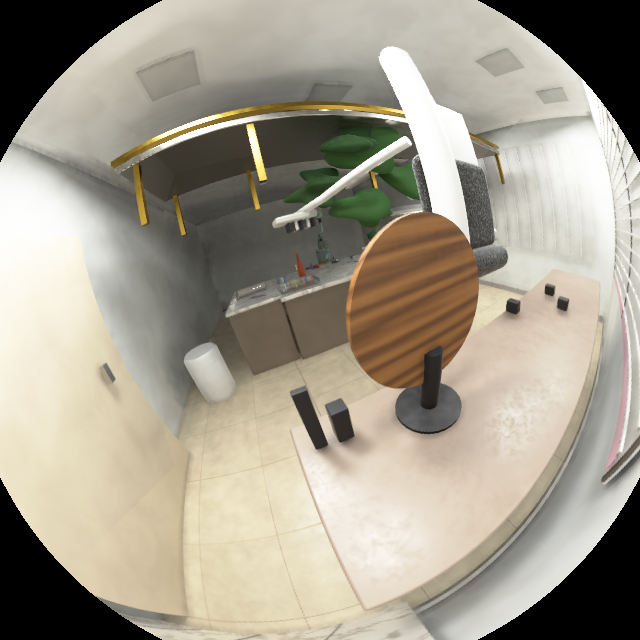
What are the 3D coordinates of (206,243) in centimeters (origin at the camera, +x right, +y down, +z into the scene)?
(-365.7, -246.5, 596.1)

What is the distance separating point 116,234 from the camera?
1.520m

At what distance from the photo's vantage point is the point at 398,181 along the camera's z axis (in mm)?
1853

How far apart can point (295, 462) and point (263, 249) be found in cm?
647.3

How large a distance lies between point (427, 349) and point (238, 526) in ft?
5.159

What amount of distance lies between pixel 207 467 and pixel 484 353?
2.119 m

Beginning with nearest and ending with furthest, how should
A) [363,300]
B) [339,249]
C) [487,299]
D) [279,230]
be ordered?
[363,300] < [487,299] < [279,230] < [339,249]

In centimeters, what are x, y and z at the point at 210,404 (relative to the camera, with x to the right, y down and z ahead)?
(-132.1, 101.9, 222.4)

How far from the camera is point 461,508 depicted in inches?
10.48

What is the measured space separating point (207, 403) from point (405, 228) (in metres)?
2.713

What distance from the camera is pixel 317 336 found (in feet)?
8.854

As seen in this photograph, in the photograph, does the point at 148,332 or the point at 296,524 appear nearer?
the point at 296,524

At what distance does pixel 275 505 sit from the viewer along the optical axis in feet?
3.398

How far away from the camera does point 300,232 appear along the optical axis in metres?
6.828

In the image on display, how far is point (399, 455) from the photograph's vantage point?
46.5 centimetres

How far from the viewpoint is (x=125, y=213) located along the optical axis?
5.594 feet

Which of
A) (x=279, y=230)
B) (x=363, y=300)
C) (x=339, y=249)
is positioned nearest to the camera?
(x=363, y=300)

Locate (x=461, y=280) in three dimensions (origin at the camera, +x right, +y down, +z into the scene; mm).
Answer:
(371, -104, 473)

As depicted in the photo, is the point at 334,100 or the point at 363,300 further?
the point at 334,100

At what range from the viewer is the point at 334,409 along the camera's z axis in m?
0.516

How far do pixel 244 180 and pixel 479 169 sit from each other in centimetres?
407.0

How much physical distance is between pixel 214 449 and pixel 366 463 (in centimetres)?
175.4

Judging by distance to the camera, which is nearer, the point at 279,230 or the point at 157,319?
the point at 157,319
